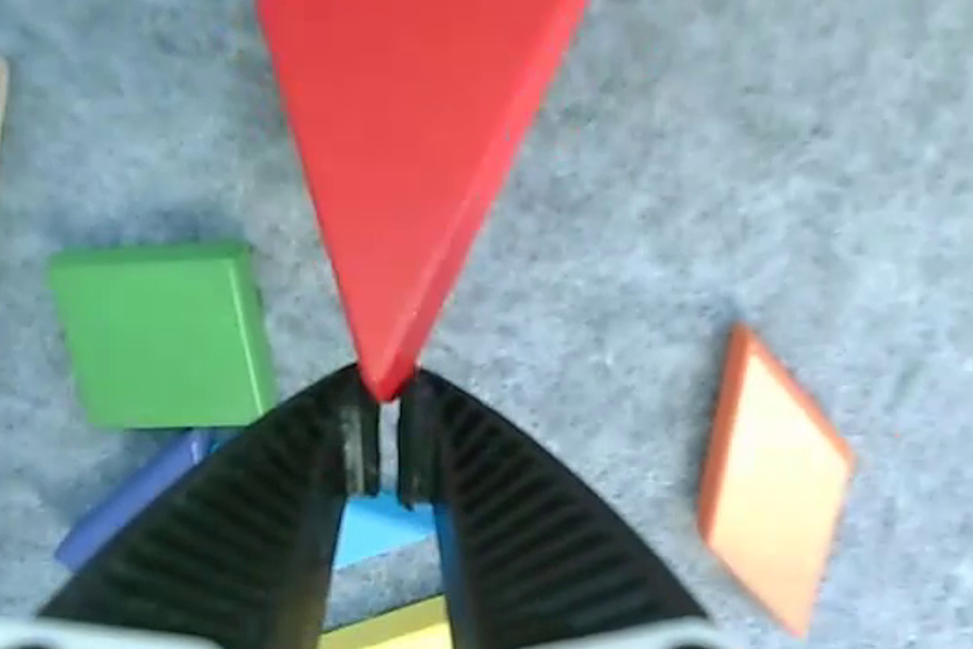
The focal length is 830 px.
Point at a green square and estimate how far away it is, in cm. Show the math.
Position in the image: (167, 345)
Endpoints: (67, 342), (263, 332)
Size in pixels = sqrt((263 - 67)**2 + (342 - 332)**2) = 196 px
True size ~ 3.6 cm
Distance = focal length * true size / size in pixels = 830 * 3.6 / 196 = 15.2 cm
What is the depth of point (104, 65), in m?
0.146
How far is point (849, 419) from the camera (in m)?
0.170
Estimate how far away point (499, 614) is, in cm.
8.1
